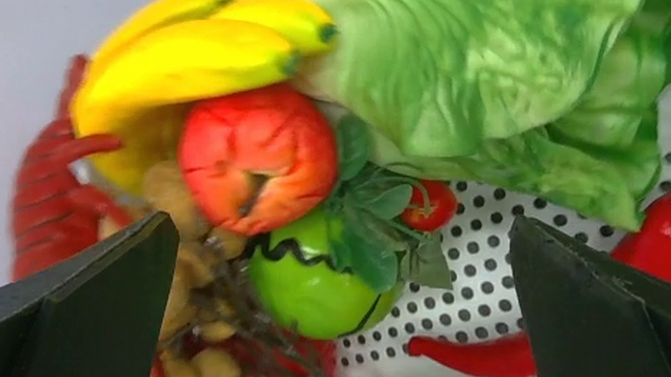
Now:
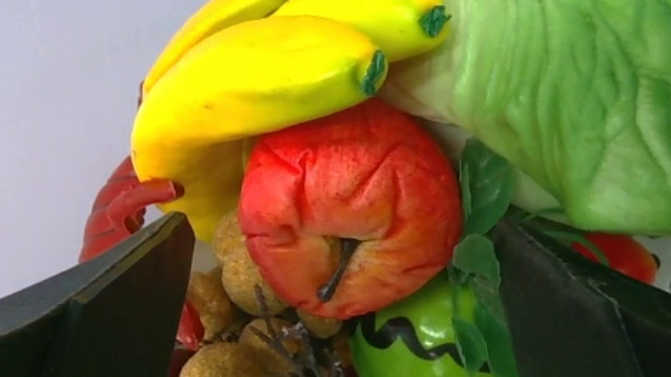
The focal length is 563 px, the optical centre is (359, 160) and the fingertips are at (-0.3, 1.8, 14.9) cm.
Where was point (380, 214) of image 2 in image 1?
[284, 157]
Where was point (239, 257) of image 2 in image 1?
[171, 194]
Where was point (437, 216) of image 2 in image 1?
[322, 161]
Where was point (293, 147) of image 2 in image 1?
[227, 109]
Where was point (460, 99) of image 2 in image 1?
[341, 84]
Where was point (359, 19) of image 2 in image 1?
[279, 26]
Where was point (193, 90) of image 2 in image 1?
[158, 65]
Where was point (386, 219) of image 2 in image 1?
[288, 161]
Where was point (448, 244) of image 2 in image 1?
[328, 182]
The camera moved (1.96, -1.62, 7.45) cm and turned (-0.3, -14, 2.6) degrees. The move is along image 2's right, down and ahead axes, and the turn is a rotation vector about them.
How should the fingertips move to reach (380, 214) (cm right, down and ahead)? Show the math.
Same point in image 1: (284, 157)
Lens distortion: small
Without the rotation = (284, 157) rotated by (0.3, 14, -2.6) degrees = (422, 154)
Parallax in y = 154 − 214 = -60 px
Pixels from centre = 154 − 160 = -6 px
Depth = (focal length × move down − pixels from centre × move ahead) / parallax = (563 × (-1.62) − (-6) × 7.45) / (-60) = (-912.06 − (-44.7)) / (-60) = -867.36 / (-60) = 14.5 cm
Right of the camera = (x − centre x) × depth / focal length = (380 − 359) × 14.5 / 563 = 0.5 cm
Down from the camera = (y − centre y) × depth / focal length = (214 − 160) × 14.5 / 563 = 1.4 cm
Offset = (right, down, depth) − fingertips = (0.5, 1.4, 14.5) − (-0.3, 1.8, 14.9) = (0.8, -0.4, -0.4) cm
Between the fingers? yes
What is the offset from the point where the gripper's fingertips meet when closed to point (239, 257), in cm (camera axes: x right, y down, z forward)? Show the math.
Same point in image 1: (171, 194)
Lens distortion: small
Without the rotation = (171, 194) rotated by (0.3, 14, -2.6) degrees = (317, 195)
Parallax in x = 317 − 239 = 78 px
Pixels from centre = 317 − 359 = -42 px
Depth = (focal length × move right − pixels from centre × move ahead) / parallax = (563 × 1.96 − (-42) × 7.45) / 78 = (1103.48 − (-312.9)) / 78 = 1416.38 / 78 = 18.2 cm
Right of the camera = (x − centre x) × depth / focal length = (239 − 359) × 18.2 / 563 = -3.9 cm
Down from the camera = (y − centre y) × depth / focal length = (257 − 160) × 18.2 / 563 = 3.1 cm
Offset = (right, down, depth) − fingertips = (-3.9, 3.1, 18.2) − (-0.3, 1.8, 14.9) = (-3.6, 1.3, 3.3) cm
Between the fingers? no
